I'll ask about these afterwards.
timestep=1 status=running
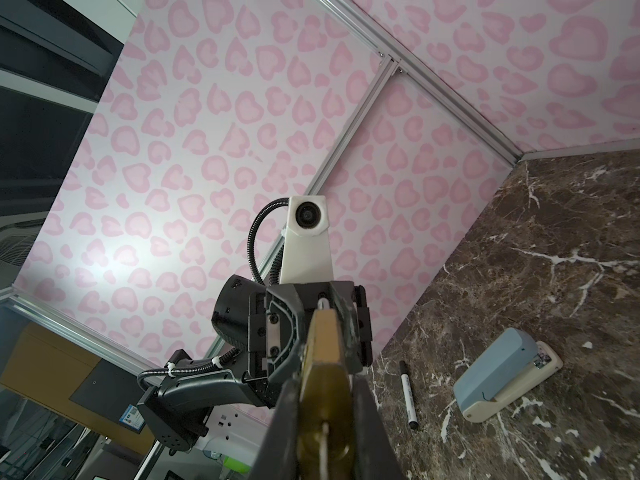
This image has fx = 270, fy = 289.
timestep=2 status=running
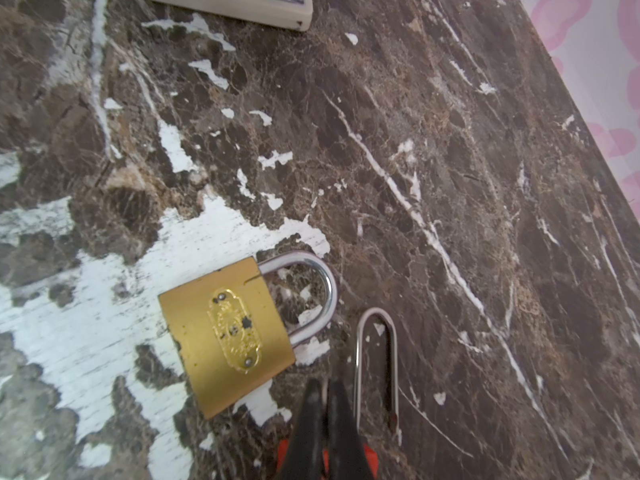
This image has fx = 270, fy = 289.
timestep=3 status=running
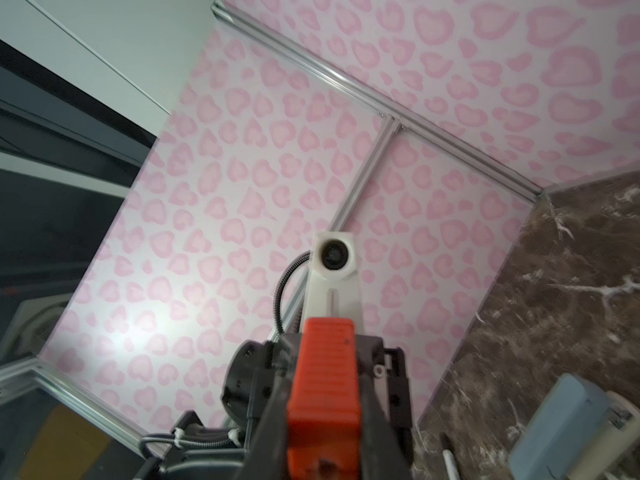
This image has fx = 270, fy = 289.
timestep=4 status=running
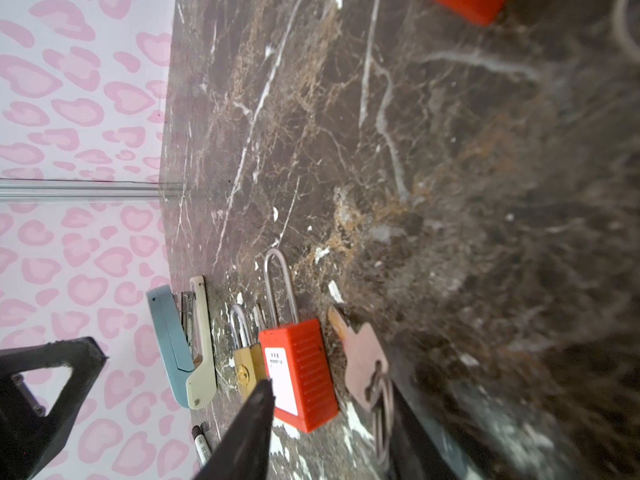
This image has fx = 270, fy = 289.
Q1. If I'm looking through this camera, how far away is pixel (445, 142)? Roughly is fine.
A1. Approximately 3 inches.

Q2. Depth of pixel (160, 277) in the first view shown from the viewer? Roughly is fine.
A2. 30 inches.

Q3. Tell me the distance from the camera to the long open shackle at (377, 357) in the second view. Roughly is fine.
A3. The long open shackle at (377, 357) in the second view sits about 6 inches away.

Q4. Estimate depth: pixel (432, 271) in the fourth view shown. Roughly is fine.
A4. I'd say 3 inches.

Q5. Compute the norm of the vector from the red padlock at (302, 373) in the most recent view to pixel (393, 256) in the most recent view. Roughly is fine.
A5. approx 3 inches

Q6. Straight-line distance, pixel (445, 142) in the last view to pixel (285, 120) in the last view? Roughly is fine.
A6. Around 4 inches.

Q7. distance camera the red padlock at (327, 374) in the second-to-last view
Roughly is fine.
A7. That's 3 inches.

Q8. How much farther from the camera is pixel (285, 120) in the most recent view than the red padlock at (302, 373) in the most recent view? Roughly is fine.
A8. The gap is 1 inch.

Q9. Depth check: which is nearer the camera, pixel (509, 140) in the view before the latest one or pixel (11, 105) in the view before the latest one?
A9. Looks like pixel (509, 140) in the view before the latest one.

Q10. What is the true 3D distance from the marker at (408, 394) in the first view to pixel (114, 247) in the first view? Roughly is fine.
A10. Roughly 32 inches.

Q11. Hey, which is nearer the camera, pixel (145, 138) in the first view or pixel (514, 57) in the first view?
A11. Pixel (514, 57) in the first view sits closer.

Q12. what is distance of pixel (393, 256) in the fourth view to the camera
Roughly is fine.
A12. 4 inches.

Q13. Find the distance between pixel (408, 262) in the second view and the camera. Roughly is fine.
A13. It's 7 inches away.

